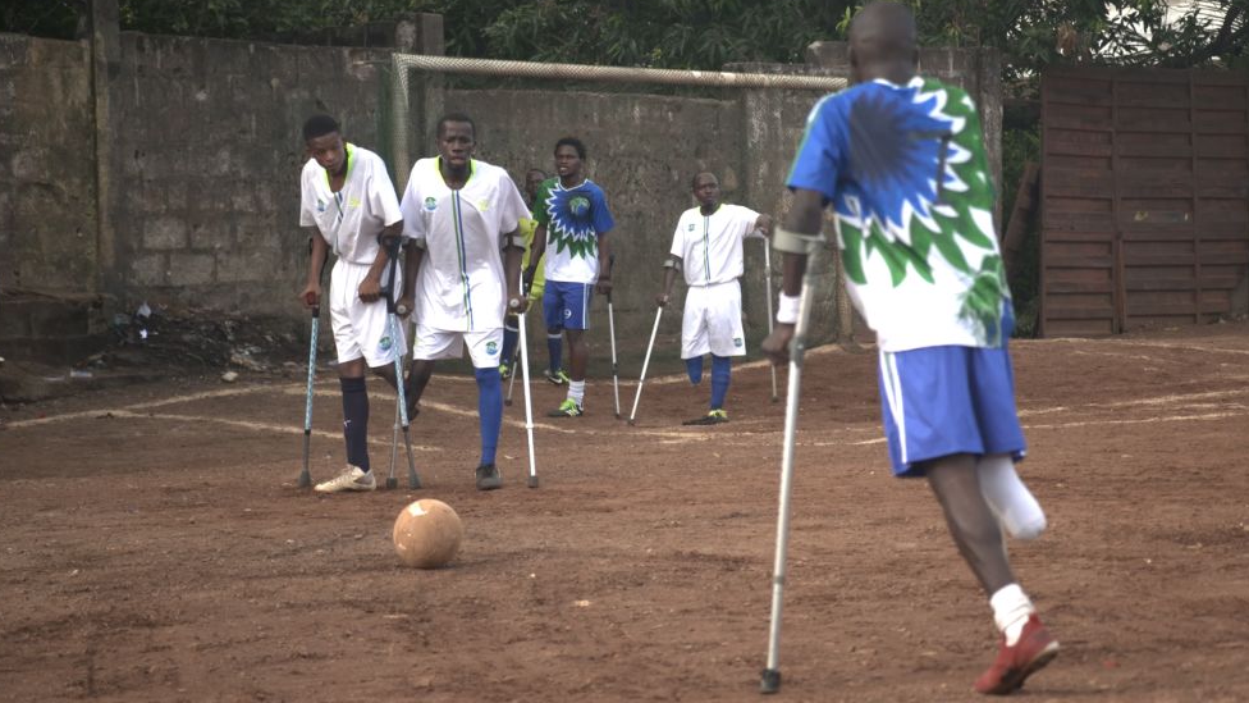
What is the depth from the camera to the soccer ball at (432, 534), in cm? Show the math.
Opposite edges: (391, 534), (463, 534)
Real span across the line of sight ≈ 28.4 cm
Apparent span = 463 − 391 = 72 px
Focal length ≈ 1890 px
Distance = focal length × real span / apparent span = 1890 × 28.4 / 72 = 745.5 cm
